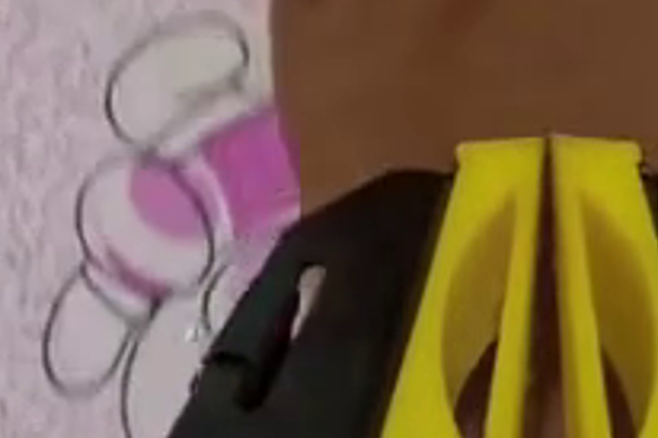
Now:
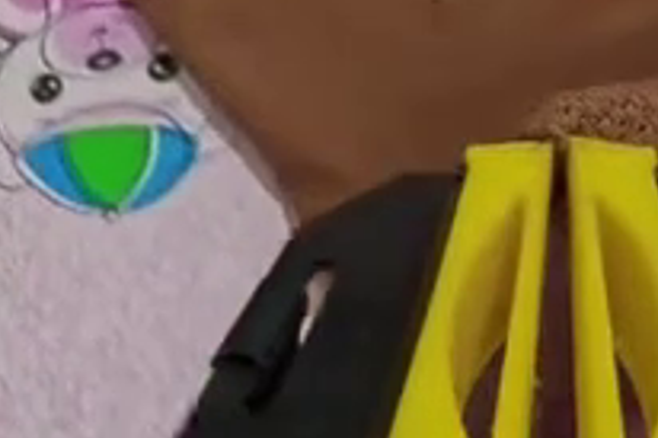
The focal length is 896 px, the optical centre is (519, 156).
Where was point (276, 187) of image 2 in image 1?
out of view
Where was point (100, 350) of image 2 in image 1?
out of view
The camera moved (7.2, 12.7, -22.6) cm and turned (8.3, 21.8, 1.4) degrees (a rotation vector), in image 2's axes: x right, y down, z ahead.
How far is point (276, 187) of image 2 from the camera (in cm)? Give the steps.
Same point in image 1: out of view, so can't triangulate
Estimated depth ≈ 41.8 cm
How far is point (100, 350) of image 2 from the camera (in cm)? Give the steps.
Same point in image 1: out of view, so can't triangulate
Estimated depth ≈ 37.1 cm
